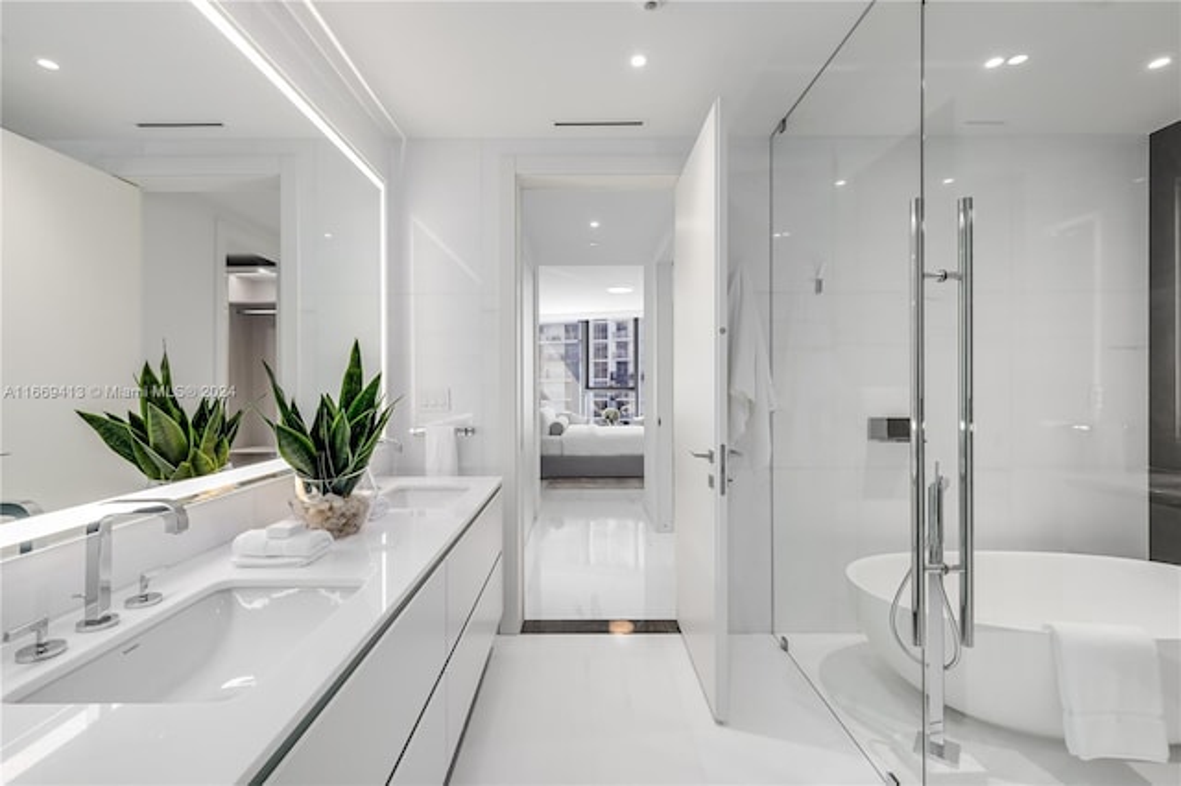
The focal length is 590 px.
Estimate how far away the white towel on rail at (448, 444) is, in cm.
270.1
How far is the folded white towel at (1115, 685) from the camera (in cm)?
108.7
